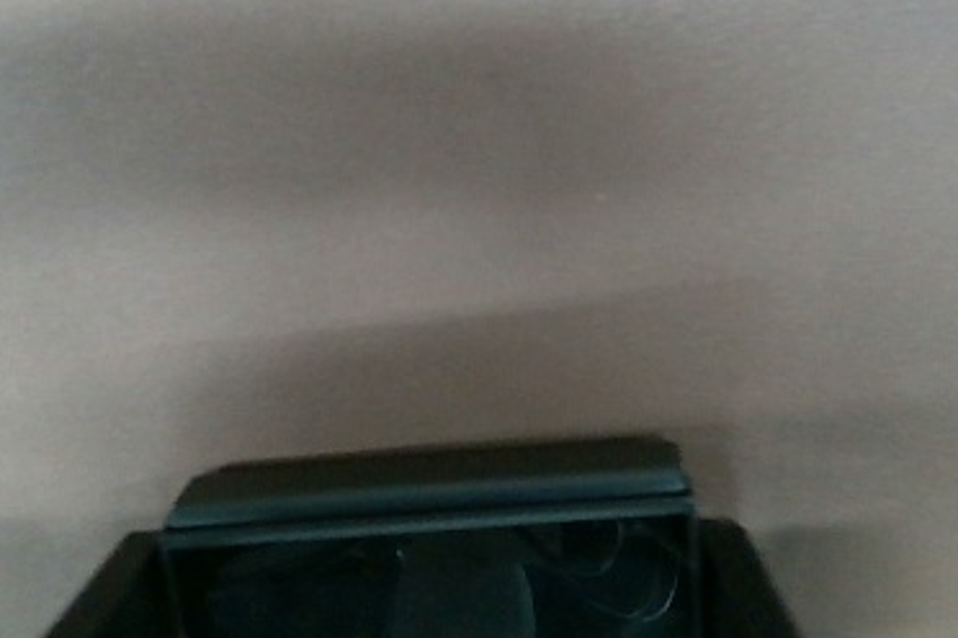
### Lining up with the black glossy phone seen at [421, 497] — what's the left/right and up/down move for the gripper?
0.000 m to the left, then 0.024 m up.

